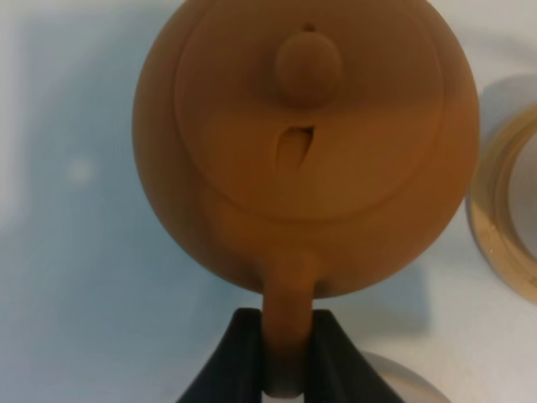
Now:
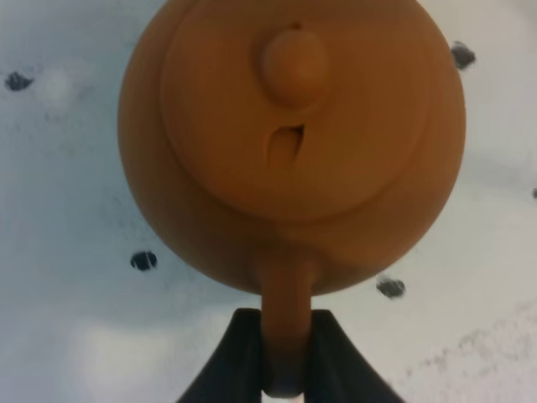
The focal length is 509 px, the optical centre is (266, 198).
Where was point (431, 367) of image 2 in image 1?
out of view
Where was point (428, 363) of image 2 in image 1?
out of view
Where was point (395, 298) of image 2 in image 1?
out of view
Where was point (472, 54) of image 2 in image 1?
out of view
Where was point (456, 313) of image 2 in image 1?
out of view
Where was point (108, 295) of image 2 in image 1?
out of view
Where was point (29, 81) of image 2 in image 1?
out of view
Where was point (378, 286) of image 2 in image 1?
out of view
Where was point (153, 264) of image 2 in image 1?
out of view
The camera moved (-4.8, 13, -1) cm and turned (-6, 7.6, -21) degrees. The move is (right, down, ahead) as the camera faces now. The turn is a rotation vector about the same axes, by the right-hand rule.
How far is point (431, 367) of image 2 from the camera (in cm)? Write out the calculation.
Match in image 1: out of view, so can't triangulate
Depth ≈ 18.9 cm
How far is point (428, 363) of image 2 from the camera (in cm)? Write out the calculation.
Match in image 1: out of view, so can't triangulate
Depth ≈ 19.0 cm
